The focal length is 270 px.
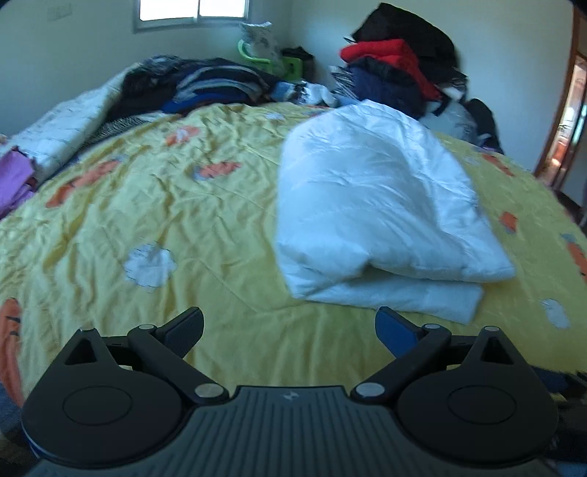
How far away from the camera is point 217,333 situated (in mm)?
233

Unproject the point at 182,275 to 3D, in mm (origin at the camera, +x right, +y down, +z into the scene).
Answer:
(-115, 34, 278)

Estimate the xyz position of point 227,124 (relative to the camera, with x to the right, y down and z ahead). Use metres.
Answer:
(-0.149, -0.281, 0.597)

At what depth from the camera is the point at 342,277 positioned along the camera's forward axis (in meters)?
0.224

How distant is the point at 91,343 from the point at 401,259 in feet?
0.686

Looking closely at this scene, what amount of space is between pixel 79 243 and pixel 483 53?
8.130 ft

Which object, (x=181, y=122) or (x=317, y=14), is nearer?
(x=181, y=122)

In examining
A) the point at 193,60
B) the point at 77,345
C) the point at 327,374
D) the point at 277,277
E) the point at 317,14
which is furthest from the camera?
the point at 317,14

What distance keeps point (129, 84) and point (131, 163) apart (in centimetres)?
56.3

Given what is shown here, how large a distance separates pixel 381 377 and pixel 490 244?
0.796ft

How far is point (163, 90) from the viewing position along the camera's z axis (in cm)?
78.8

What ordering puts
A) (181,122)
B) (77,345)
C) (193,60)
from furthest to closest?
(193,60), (181,122), (77,345)

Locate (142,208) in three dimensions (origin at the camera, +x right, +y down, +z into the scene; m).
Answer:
(-0.216, -0.052, 0.358)

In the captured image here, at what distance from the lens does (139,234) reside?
12.55 inches

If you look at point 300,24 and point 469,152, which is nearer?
point 469,152

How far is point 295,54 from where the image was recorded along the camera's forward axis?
7.260ft

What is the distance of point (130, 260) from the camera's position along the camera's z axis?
0.286m

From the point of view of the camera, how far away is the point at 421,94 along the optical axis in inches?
56.30

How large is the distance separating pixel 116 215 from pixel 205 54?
2190 mm

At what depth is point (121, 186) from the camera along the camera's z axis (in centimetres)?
40.8

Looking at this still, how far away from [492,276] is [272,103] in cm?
81.4

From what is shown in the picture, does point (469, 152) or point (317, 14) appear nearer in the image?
point (469, 152)

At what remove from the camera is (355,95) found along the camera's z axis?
4.936 ft
